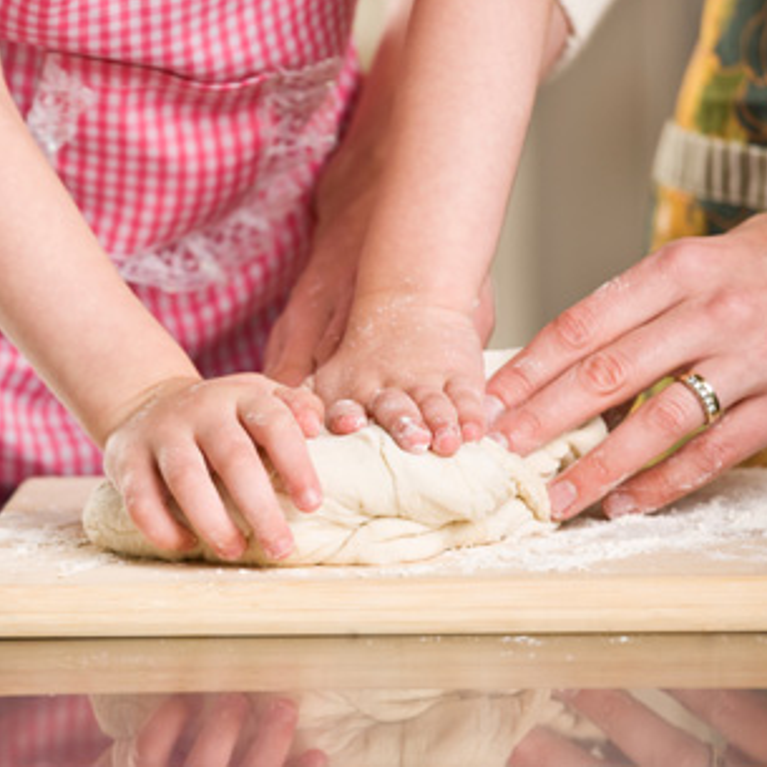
est. length of the dough at x=386, y=504 (mm):
217
measured depth of the dough at x=386, y=504 (mm):
1104
